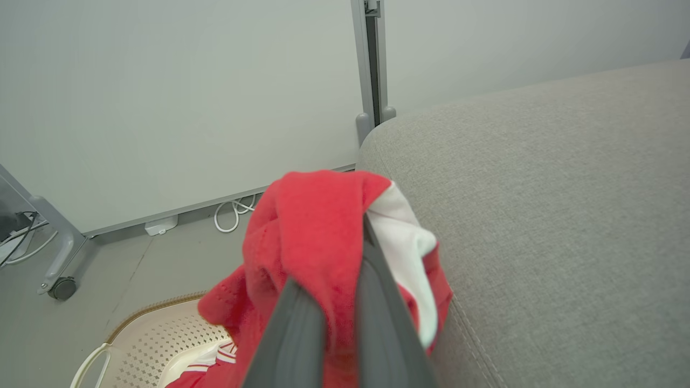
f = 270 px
Can you estimate how far the basket at pixel 151,336 is from the spot at 568,287 in cm? Answer in JSON.

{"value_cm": 63.3}

What depth does the camera see the spot at 303,73 at in cm? Answer in JSON.

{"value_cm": 65.5}

Compute the depth of the basket at pixel 151,336 in camera coordinates. Answer in cm. Answer in JSON.

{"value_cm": 47.9}

